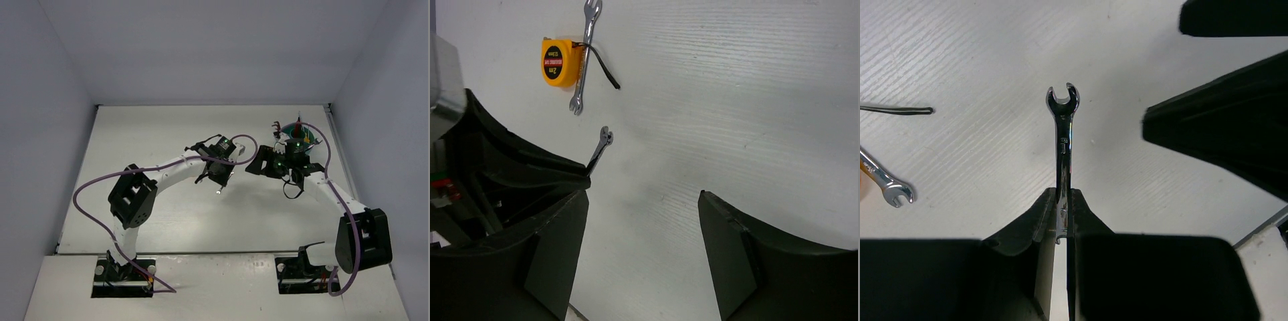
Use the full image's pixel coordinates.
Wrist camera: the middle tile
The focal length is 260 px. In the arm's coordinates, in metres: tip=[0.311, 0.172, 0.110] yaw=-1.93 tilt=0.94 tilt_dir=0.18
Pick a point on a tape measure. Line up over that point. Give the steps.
Tape measure: at (558, 61)
Spot straight below the gripper: (712, 173)
Offset right in the picture ~ -0.183 m
Offset up in the picture ~ 0.123 m
Picture right, in the arm's axes = (cos(yaw), sin(yaw)) = (cos(-1.93), sin(-1.93)) = (-0.352, -0.936)
Picture up, in the arm's axes = (-sin(yaw), cos(yaw)) = (0.936, -0.352)
Move = offset right * picture right + offset up * picture up = -0.183 * (-0.352, -0.936) + 0.123 * (0.936, -0.352) = (0.180, 0.128) m
Target = tip + move = (0.311, 0.172) + (0.180, 0.128) = (0.491, 0.300) m
Length of the move = sqrt(0.180**2 + 0.128**2) = 0.221 m
Already lined up (within 0.02 m)? 0.221 >= 0.02, so no
